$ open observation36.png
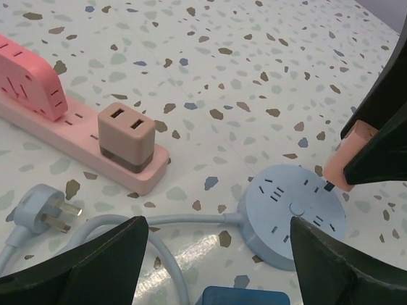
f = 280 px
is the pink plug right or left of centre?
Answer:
Left.
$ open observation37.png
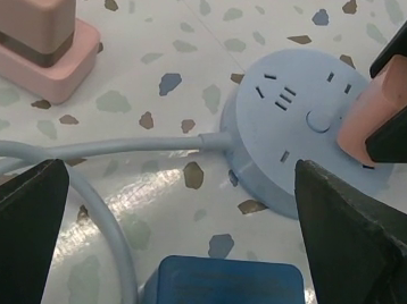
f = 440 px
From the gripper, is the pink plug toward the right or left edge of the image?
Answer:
Right.
